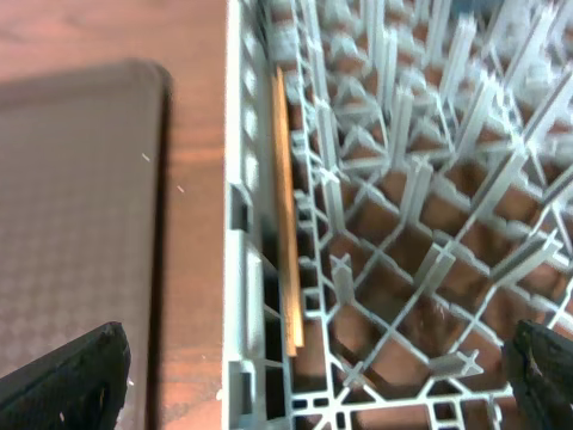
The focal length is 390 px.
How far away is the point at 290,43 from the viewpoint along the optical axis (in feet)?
1.230

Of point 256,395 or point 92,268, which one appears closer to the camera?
point 256,395

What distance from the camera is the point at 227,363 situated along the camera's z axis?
18.0 cm

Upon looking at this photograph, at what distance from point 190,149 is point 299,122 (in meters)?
0.103

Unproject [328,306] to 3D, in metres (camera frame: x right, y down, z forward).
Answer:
(0.030, 0.065, 0.274)

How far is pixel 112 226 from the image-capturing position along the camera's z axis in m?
0.339

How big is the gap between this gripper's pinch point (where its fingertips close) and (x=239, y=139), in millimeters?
161

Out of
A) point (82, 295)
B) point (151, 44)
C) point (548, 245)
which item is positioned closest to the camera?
point (548, 245)

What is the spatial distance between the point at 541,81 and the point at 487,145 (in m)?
0.078

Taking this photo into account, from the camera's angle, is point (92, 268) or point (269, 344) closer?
point (269, 344)

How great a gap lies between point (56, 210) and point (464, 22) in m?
0.363

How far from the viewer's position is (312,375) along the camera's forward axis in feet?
0.857

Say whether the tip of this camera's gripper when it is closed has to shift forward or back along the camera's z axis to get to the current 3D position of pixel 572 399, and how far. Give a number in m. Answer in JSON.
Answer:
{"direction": "back", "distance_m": 0.023}

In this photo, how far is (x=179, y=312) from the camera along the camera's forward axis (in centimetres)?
29.8

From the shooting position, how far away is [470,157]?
0.963 ft

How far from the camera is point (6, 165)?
388mm

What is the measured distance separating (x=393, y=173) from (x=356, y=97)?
3.20 inches

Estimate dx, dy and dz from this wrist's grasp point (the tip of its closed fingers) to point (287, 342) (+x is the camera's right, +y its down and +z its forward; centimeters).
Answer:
(-0.5, 4.9, 16.1)

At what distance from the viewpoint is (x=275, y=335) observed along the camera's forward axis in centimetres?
24.5

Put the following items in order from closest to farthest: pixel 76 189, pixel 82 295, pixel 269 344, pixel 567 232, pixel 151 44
pixel 269 344 → pixel 567 232 → pixel 82 295 → pixel 76 189 → pixel 151 44

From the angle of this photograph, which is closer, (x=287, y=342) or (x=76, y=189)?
(x=287, y=342)

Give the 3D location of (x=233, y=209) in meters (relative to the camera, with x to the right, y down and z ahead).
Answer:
(-0.029, -0.003, 0.217)

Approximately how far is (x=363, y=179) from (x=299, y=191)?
0.056 metres

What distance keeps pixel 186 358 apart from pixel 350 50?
0.980 ft

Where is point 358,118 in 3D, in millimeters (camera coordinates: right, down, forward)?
(63, -83, 330)

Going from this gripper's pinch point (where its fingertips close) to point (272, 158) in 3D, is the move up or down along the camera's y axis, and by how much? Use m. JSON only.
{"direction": "up", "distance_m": 0.079}

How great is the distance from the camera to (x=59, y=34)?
1.515 ft
